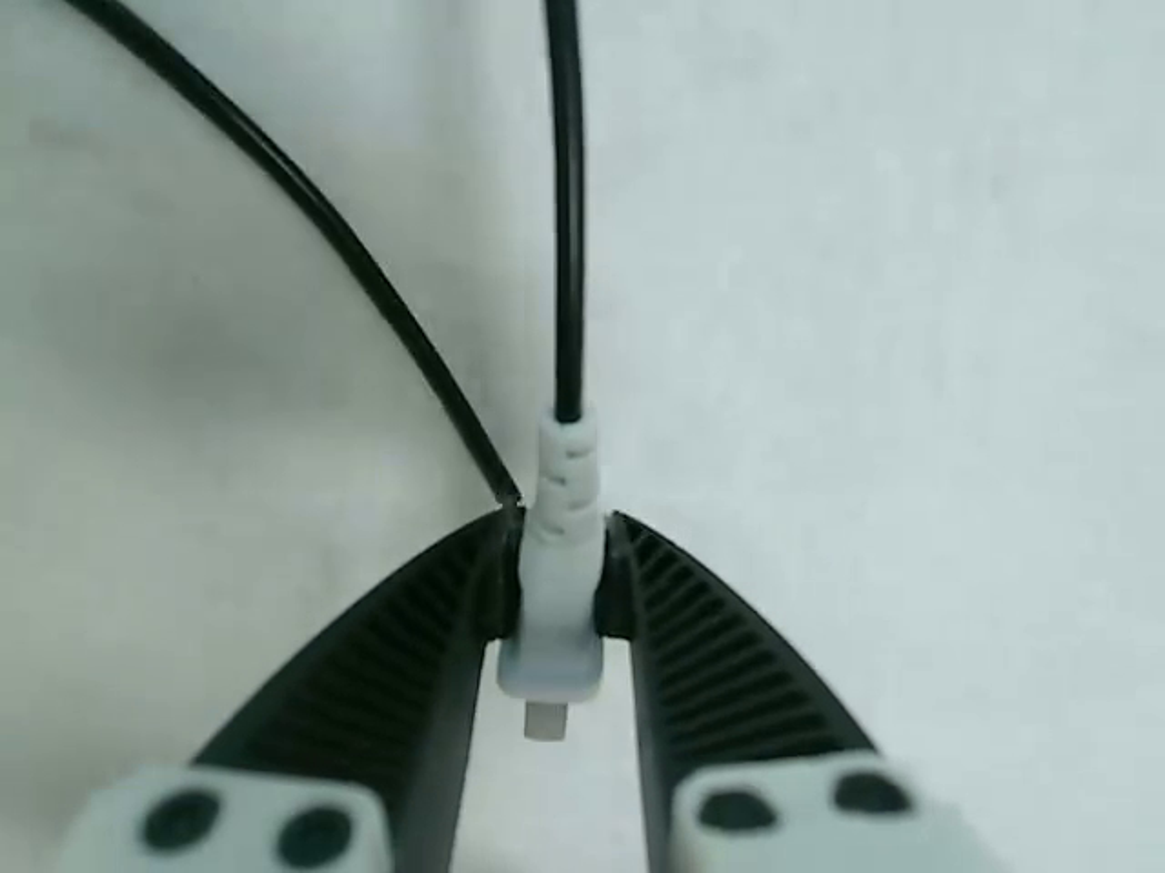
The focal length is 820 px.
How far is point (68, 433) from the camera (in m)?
0.14
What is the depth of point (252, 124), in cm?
11.0
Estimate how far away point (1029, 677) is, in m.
0.16
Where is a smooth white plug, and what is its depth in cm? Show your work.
Pixel: (552, 662)
Opposite edges: (519, 573), (599, 575)
Span in pixels = √((599 − 519)² + (575 − 573)²) = 80 px
Real span ≈ 1.2 cm
Depth = focal length × real span / span in pixels = 820 × 1.2 / 80 = 12.3 cm
